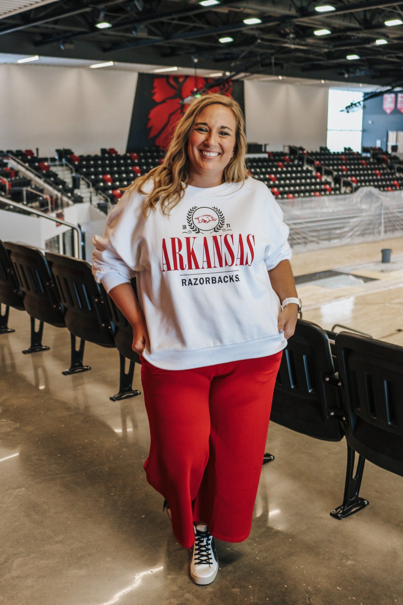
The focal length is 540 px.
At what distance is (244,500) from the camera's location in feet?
5.63

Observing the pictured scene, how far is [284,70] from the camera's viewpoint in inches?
760

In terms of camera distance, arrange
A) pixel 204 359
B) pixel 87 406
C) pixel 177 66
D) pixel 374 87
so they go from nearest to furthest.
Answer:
pixel 204 359 → pixel 87 406 → pixel 177 66 → pixel 374 87

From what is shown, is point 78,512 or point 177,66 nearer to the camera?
point 78,512

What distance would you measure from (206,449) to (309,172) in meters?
19.6

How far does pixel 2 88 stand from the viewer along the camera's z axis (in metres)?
15.5

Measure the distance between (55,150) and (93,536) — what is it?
632 inches

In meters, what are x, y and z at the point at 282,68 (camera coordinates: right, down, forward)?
(2.77, -7.95, 18.48)

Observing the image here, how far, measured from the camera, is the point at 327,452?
2557 mm

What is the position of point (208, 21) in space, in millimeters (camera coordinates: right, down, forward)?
(190, -7217, 13984)

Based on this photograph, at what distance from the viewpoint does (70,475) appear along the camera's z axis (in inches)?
92.7

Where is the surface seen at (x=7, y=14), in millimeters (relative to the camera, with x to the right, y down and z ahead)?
(-2641, -3919, 7414)

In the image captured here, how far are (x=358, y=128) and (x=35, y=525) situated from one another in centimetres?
2770

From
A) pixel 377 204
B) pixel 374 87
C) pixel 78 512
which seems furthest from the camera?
pixel 374 87

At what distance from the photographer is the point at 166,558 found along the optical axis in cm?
184

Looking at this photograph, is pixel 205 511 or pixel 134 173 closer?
pixel 205 511

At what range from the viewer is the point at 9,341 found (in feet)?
13.7

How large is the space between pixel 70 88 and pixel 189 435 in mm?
17284

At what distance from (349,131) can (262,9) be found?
16645mm

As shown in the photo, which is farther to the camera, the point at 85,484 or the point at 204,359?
the point at 85,484

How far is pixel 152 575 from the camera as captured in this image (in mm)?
1754

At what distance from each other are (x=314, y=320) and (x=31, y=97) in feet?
44.1

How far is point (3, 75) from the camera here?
15477 mm
